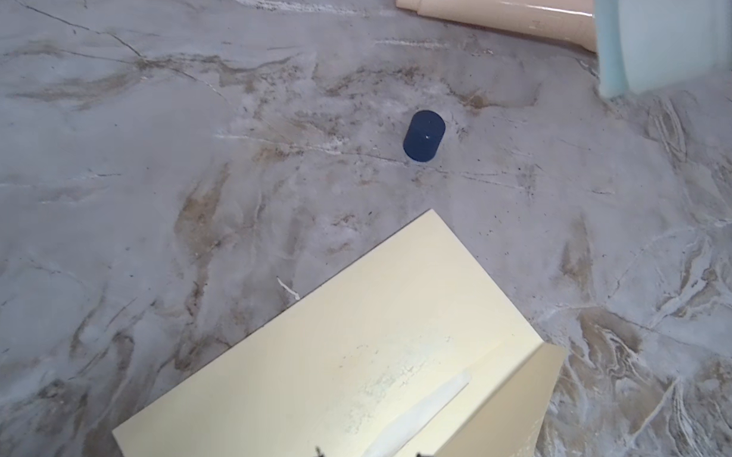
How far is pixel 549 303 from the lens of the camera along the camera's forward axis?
26.2cm

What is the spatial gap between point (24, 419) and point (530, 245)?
304mm

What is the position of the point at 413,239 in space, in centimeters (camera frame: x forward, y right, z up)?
(26.8, 3.2, -0.8)

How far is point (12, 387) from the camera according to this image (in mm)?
196

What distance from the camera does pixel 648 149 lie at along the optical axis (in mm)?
346

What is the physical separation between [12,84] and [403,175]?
26.8 centimetres

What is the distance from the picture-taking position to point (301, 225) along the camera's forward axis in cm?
26.1

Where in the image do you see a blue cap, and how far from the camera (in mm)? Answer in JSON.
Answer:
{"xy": [423, 135], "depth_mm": 283}

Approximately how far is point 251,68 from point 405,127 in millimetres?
126

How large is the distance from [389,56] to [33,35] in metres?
0.26

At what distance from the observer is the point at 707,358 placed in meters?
0.26

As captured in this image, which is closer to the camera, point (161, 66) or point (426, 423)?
point (426, 423)

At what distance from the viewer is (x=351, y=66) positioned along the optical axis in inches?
13.15

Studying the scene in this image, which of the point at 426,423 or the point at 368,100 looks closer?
the point at 426,423

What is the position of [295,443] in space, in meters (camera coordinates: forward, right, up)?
(0.201, -0.037, -0.105)

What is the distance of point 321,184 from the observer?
278mm

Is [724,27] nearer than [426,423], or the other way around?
[724,27]

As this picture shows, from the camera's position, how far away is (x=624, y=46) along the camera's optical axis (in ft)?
0.27
